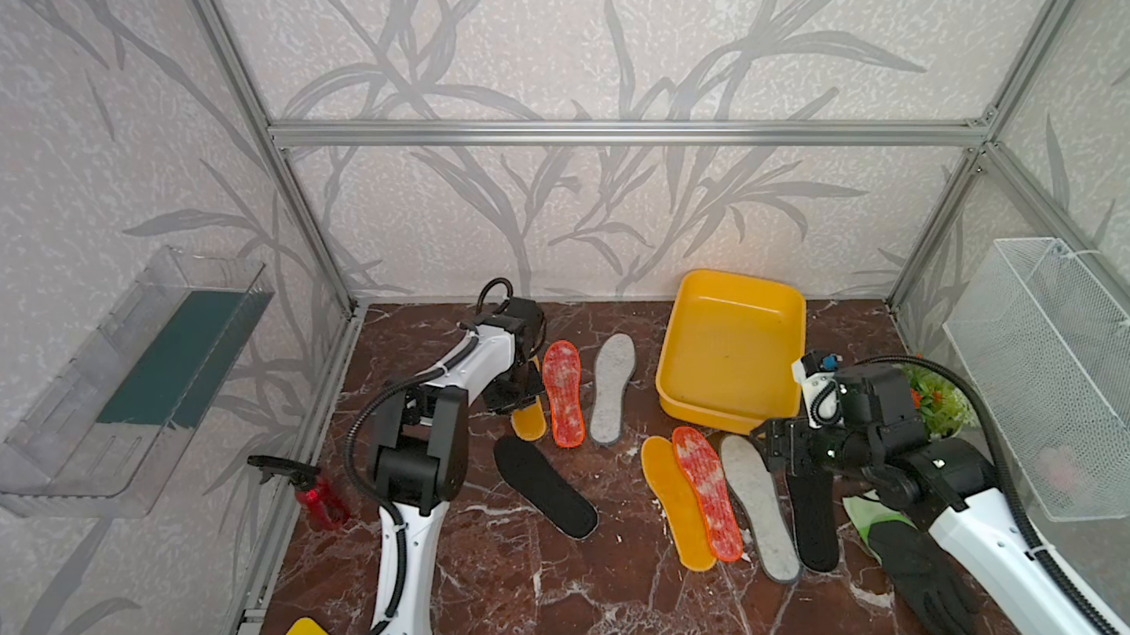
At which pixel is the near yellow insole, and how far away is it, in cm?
(660, 463), 98.4 cm
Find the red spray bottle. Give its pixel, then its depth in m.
(324, 513), 0.904 m
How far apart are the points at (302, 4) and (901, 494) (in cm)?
98.6
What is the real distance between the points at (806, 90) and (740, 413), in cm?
53.4
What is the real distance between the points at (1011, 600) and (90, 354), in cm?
94.7
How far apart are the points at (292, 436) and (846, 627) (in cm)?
97.8
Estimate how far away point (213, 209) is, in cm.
86.3
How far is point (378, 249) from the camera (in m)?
1.167
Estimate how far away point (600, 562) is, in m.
0.884
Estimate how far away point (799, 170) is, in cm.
104.3
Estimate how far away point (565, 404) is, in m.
1.055
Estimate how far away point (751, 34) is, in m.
0.864
